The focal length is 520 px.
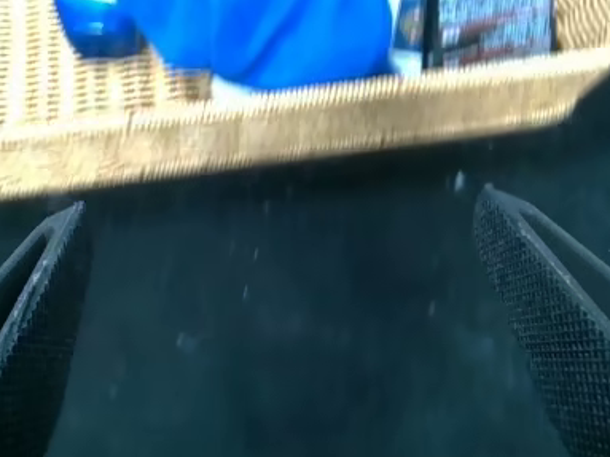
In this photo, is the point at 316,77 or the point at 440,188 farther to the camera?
the point at 440,188

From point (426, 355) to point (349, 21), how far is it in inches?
6.93

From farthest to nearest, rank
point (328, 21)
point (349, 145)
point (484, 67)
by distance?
point (349, 145)
point (484, 67)
point (328, 21)

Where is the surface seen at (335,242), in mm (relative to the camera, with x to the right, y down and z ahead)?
(16, 8, 302)

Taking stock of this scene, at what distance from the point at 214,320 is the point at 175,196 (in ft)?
0.26

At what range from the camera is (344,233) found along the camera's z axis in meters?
0.30

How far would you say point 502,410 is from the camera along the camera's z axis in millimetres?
282

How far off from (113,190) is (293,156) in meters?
0.11

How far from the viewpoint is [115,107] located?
305 mm

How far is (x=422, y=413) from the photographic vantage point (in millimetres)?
277

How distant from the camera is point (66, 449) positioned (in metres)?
0.25

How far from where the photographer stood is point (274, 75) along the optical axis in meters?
0.25

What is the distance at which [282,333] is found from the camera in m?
0.28

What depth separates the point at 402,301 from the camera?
11.60 inches

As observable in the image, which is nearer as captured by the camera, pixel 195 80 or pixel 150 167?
pixel 150 167

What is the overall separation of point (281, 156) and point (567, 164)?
174mm

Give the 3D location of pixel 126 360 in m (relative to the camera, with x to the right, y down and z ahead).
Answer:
(-0.096, 0.071, 0.268)

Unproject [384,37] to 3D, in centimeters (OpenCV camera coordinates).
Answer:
(3.6, -8.9, 24.6)

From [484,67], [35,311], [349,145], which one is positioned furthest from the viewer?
[349,145]

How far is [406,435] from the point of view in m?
0.27

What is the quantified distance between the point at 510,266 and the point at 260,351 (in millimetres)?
192

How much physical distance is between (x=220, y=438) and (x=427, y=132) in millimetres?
211

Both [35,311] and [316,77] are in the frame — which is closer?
[35,311]
